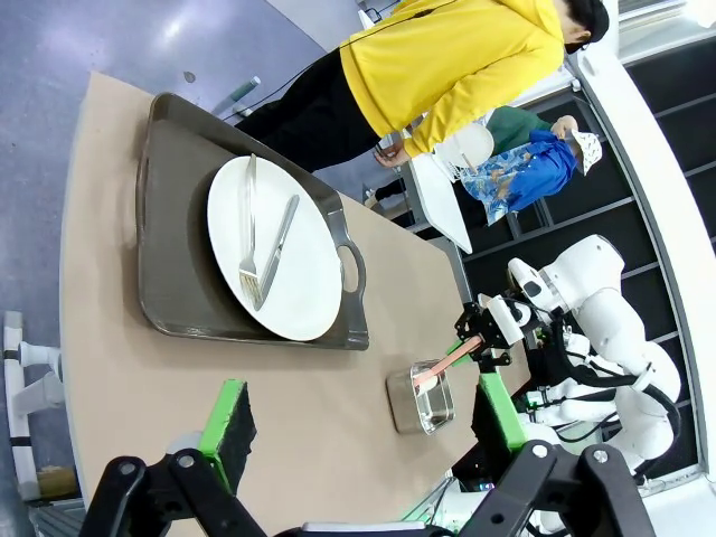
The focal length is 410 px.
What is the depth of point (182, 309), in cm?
37.8
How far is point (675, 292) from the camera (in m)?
3.19
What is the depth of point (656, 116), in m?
3.30
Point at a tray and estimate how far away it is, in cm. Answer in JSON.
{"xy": [187, 301], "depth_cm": 38.5}
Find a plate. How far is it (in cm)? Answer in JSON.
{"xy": [302, 304], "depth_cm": 53.1}
